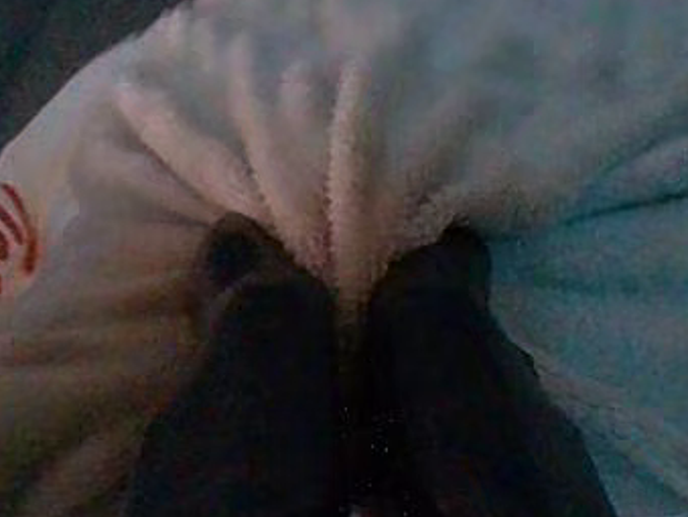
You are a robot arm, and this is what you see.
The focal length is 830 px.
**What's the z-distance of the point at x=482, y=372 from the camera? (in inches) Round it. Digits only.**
3

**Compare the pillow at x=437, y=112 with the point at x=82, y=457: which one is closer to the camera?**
point at x=82, y=457

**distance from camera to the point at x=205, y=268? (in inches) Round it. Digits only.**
4

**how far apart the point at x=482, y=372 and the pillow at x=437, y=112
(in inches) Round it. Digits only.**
2

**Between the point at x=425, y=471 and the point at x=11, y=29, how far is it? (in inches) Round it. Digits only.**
17

